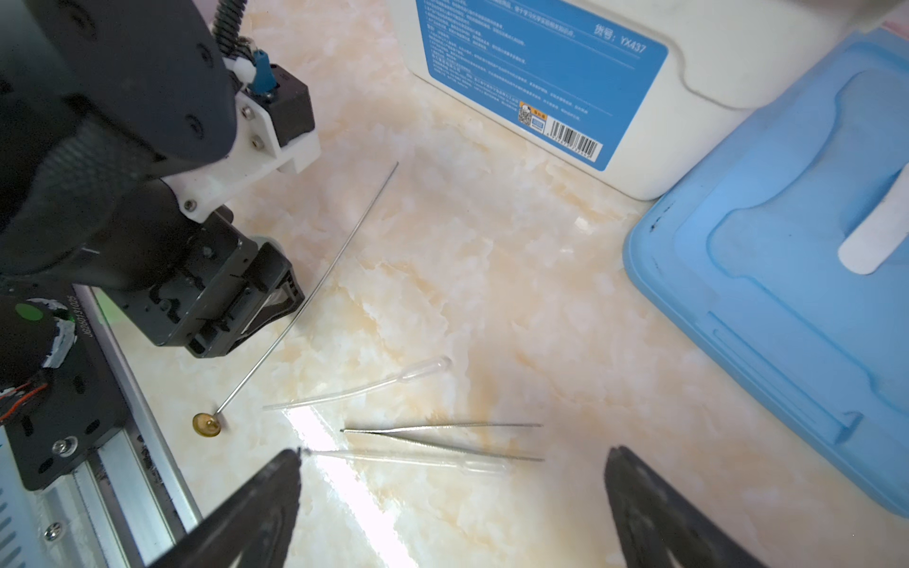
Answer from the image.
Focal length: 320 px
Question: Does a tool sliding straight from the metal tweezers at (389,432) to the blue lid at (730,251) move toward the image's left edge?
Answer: no

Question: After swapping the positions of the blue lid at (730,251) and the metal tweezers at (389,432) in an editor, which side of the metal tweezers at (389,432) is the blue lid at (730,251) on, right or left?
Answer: left

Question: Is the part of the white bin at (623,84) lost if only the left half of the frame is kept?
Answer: yes

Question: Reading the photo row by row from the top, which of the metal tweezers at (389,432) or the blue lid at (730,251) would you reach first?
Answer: the blue lid

